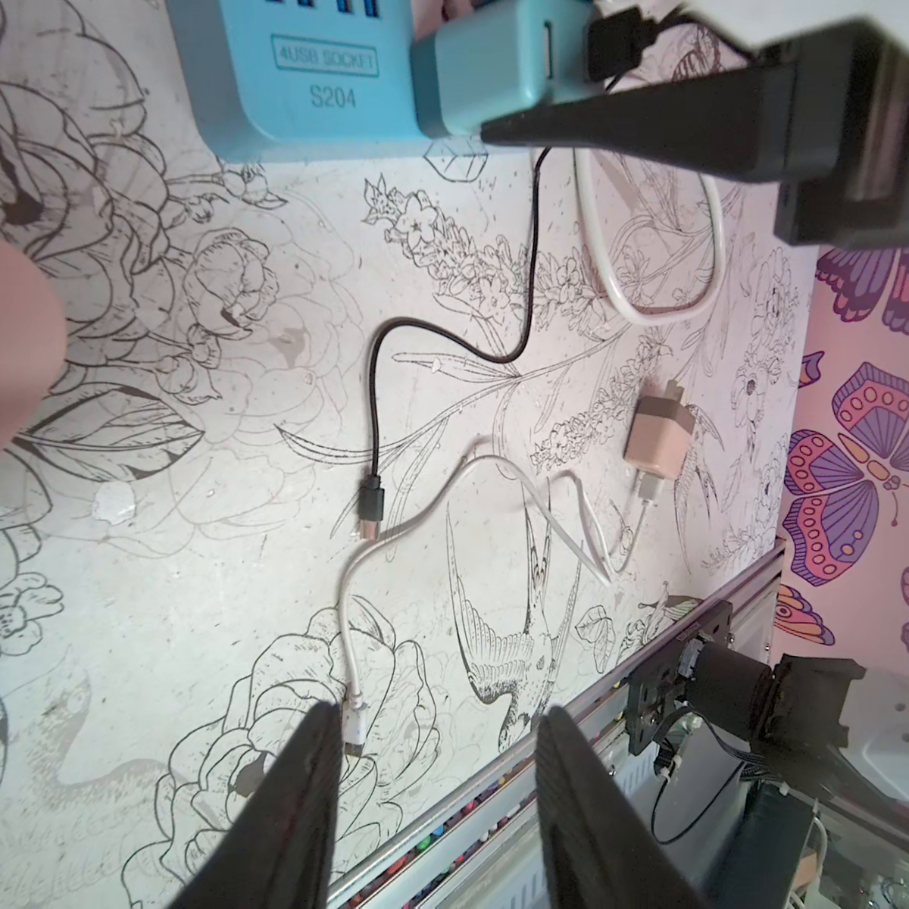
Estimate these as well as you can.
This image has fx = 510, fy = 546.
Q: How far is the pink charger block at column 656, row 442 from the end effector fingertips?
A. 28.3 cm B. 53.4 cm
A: A
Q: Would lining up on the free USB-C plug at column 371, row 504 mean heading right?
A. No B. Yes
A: A
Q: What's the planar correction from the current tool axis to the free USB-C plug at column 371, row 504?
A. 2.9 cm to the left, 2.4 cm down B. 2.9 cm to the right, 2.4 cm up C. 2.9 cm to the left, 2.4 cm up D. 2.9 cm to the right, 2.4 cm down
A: A
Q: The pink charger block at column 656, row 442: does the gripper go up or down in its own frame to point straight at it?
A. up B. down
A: B
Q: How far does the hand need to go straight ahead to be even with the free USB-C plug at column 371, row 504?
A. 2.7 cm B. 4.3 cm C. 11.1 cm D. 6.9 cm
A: C
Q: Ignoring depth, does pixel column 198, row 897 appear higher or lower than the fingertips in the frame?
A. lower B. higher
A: A
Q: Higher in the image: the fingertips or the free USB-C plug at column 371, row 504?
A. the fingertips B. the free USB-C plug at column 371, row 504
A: B
